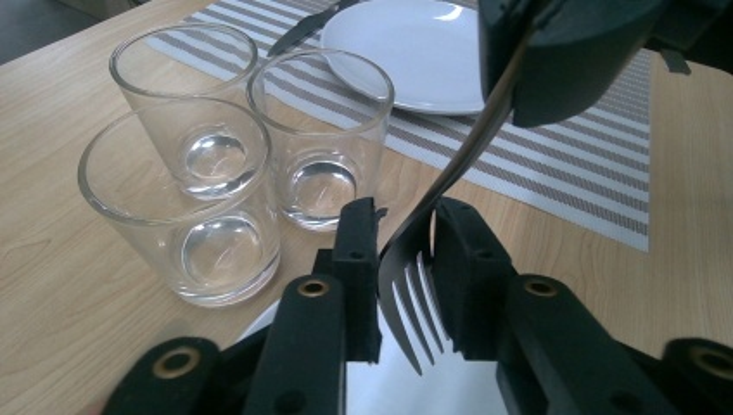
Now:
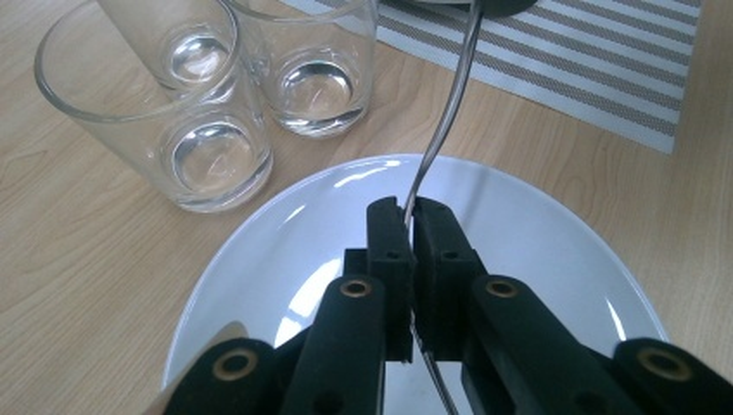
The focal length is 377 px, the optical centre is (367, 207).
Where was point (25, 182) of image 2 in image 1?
[22, 272]
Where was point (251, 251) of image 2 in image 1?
hidden
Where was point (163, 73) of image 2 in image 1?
[177, 166]
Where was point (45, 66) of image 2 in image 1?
[88, 170]
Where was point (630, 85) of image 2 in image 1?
[603, 189]
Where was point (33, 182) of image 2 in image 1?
[31, 272]
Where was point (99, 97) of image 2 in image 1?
[125, 195]
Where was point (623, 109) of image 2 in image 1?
[600, 210]
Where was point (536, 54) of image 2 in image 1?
[519, 159]
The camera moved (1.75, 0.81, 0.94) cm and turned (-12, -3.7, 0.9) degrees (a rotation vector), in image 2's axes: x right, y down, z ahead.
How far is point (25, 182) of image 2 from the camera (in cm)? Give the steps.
Same point in image 1: (22, 272)
Lens distortion: small
Corrected for the turn = (22, 272) rotated by (12, 3.7, -0.9) degrees = (69, 196)
Disparity in x = 69 - 25 = 44 px
Pixels from centre = 69 - 367 = -298 px
Depth = (focal length × move right - pixels from centre × move ahead) / disparity = (377 × 1.75 - (-298) × 0.94) / 44 = (659.75 - (-280.12)) / 44 = 939.87 / 44 = 21.4 cm
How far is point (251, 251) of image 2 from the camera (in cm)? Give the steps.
Same point in image 1: hidden, so can't triangulate
Estimated depth ≈ 17.1 cm
